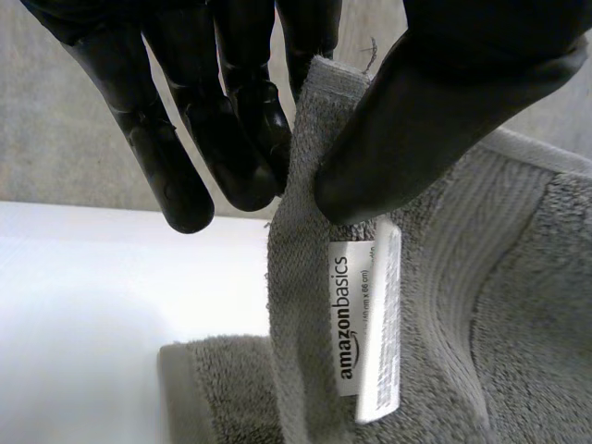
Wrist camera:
the surface at (72, 193) depth (millimetres)	535
the surface at (138, 192) distance from lens (millimetres)	571
est. distance the surface at (138, 192) to the surface at (41, 186) (millimetres)	129
further back: the surface at (43, 223) or the surface at (356, 45)	surface at (356, 45)
depth gap the surface at (555, 126) vs the surface at (41, 186) (millimetres)	407
